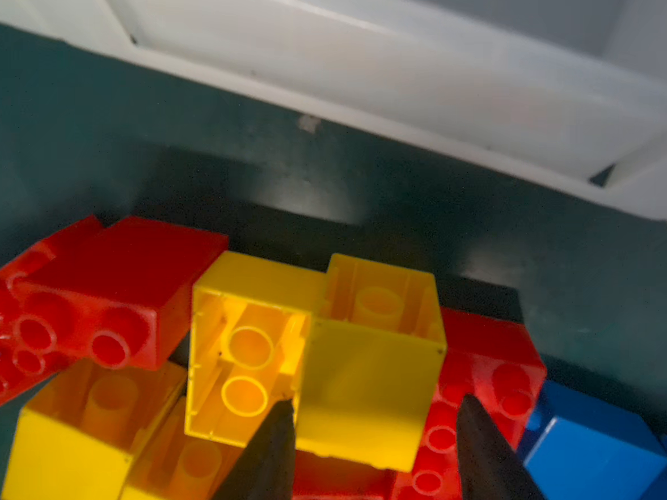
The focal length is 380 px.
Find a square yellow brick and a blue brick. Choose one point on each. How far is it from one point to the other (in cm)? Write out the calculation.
Square yellow brick: at (91, 420), depth ≈ 10.9 cm
Blue brick: at (598, 458), depth ≈ 11.9 cm
Gap across the image ≈ 15.2 cm
Depth gap = 11.9 − 10.9 = 1.0 cm
Distance = √(gap across the image² + depth gap²) = √(15.2² + 1.0²) = 15.2 cm
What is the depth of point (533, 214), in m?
0.11
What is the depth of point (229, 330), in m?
0.11
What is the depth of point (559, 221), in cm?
11.3
